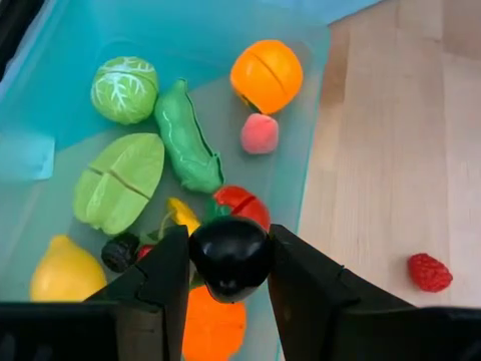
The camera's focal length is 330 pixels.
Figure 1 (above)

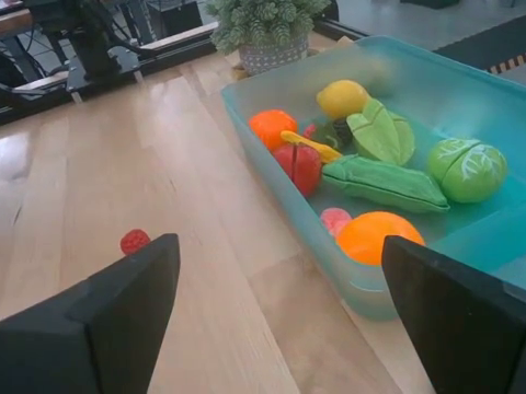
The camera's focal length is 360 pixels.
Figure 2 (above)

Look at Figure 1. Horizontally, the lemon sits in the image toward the left.
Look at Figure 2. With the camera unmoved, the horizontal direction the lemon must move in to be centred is left.
